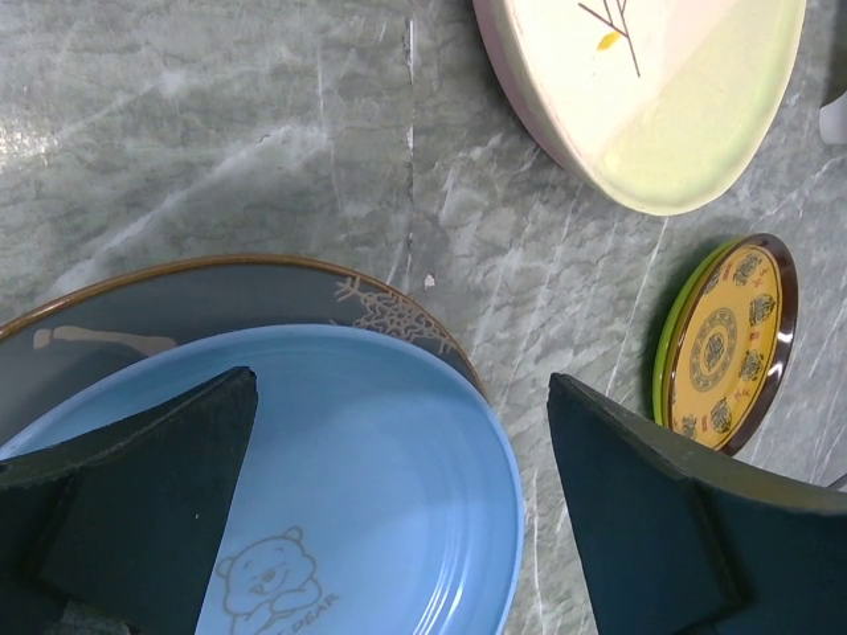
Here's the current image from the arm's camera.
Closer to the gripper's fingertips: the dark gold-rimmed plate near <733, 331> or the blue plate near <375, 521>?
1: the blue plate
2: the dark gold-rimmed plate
1

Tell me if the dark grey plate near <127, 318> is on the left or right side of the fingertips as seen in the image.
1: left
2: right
1

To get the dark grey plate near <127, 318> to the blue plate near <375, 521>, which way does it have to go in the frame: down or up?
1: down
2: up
1

